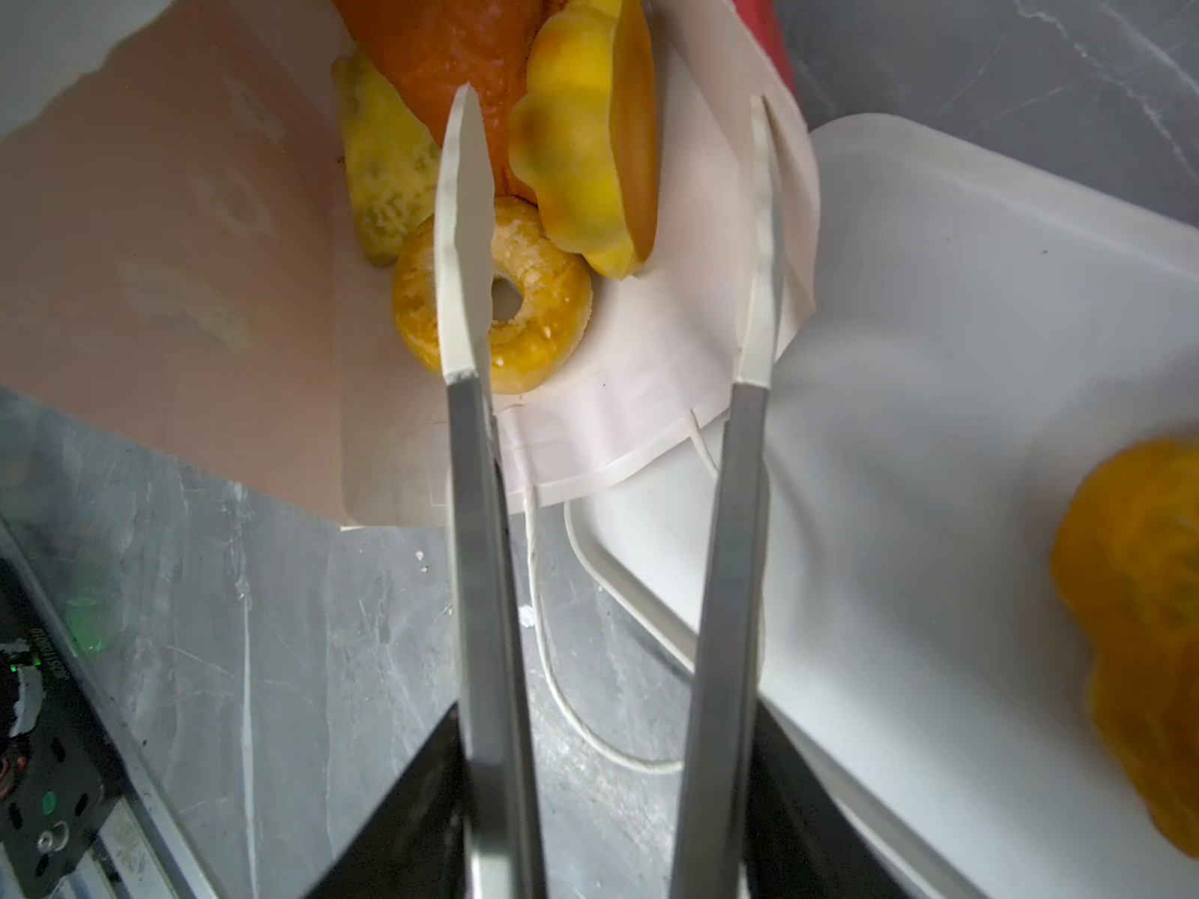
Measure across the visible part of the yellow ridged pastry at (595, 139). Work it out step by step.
Physical span ~ 5.1 cm
Edges: (509, 139), (656, 139)
Apparent span = 656 - 509 = 147 px
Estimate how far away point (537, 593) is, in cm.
22.9
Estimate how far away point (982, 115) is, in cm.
21.5
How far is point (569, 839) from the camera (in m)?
0.20
